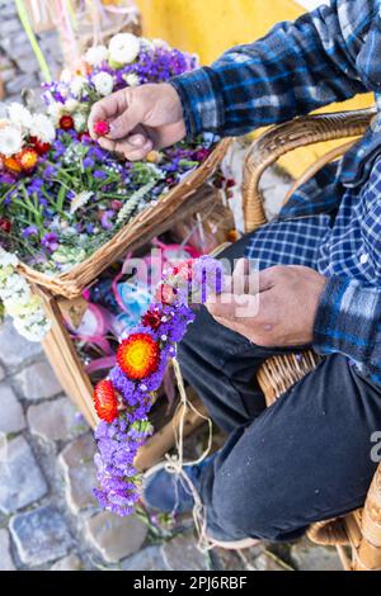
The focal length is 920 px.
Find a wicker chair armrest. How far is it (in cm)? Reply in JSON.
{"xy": [292, 142], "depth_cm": 131.7}
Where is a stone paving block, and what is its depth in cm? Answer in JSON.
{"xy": [79, 473], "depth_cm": 159.4}
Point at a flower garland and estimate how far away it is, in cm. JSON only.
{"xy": [145, 381], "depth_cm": 109.5}
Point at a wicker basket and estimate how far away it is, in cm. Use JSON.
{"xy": [126, 233], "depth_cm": 128.5}
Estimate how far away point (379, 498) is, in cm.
107.6
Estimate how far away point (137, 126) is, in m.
1.350
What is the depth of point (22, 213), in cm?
134.5
